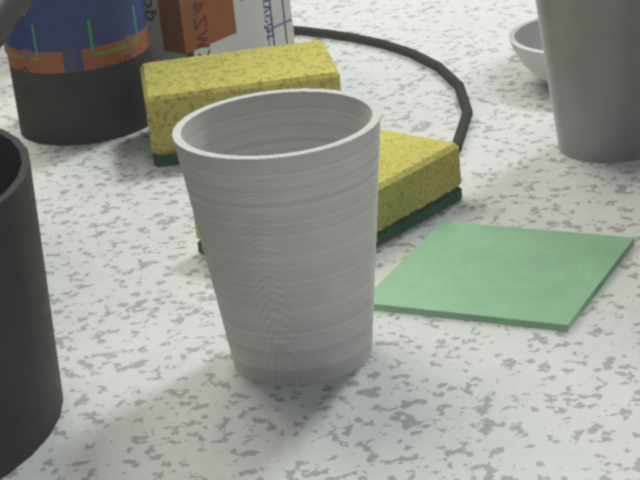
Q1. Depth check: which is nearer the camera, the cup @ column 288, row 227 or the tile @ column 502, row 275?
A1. The cup.

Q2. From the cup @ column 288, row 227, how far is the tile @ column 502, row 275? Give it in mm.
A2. 133 millimeters.

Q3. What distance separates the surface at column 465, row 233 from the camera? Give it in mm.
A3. 792 millimeters.

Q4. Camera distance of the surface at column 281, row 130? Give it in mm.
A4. 705 millimeters.

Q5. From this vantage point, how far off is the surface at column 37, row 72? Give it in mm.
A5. 952 millimeters.

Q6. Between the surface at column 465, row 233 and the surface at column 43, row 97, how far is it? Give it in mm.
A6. 274 millimeters.

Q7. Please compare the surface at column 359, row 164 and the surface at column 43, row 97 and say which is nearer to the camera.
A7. The surface at column 359, row 164.

